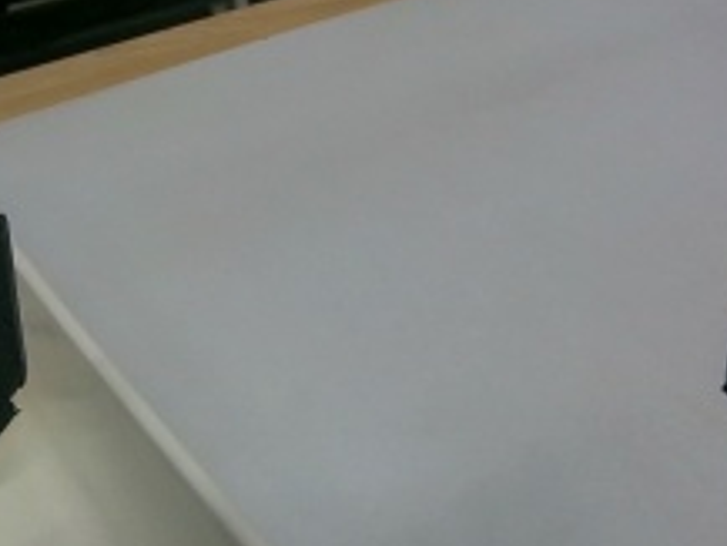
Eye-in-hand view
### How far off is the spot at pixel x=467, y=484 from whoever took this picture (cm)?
23

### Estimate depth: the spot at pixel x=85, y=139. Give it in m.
0.37

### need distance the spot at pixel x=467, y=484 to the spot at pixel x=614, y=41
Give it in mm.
346

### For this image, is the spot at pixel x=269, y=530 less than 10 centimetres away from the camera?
No

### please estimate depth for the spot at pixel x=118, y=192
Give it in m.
0.33

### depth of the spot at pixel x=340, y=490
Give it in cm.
22

